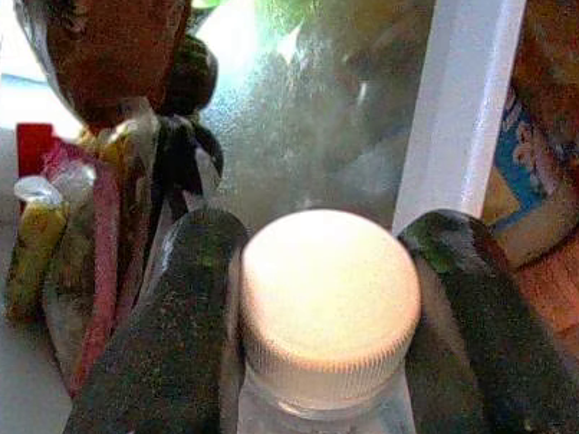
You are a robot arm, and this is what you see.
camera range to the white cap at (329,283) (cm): 8
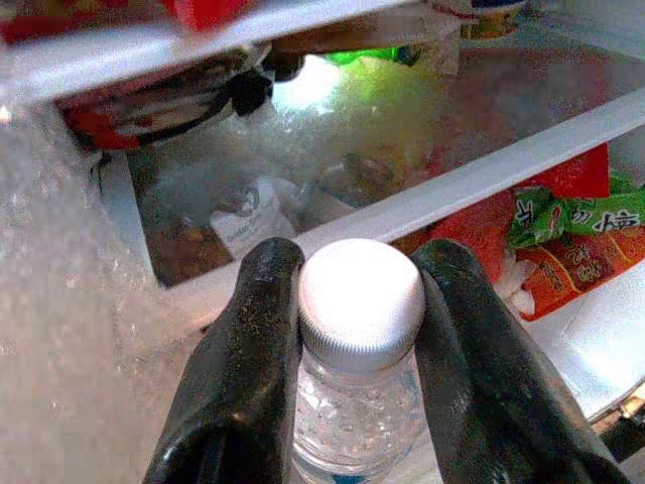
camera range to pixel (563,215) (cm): 44
